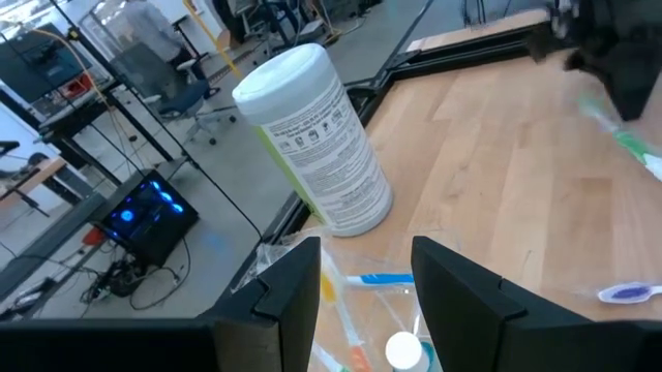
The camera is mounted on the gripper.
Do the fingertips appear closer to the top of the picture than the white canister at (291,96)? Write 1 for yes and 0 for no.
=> 0.
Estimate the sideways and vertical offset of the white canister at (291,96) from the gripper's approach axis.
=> Move 5.0cm to the left and 3.1cm up.
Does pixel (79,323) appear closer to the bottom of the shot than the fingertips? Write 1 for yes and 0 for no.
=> 1.
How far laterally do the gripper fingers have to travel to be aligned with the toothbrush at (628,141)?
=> For the toothbrush at (628,141): 29.8cm to the right.
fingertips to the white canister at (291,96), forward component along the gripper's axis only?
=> 22.0cm.
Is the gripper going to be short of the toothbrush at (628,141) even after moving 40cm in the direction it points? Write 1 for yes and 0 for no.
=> 0
